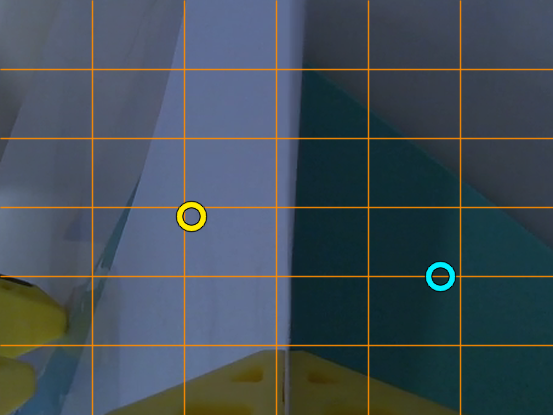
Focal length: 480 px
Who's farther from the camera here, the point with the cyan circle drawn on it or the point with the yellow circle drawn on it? The point with the yellow circle drawn on it, I'd say.
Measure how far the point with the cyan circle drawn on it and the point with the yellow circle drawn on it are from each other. Roughly 11.4 centimeters.
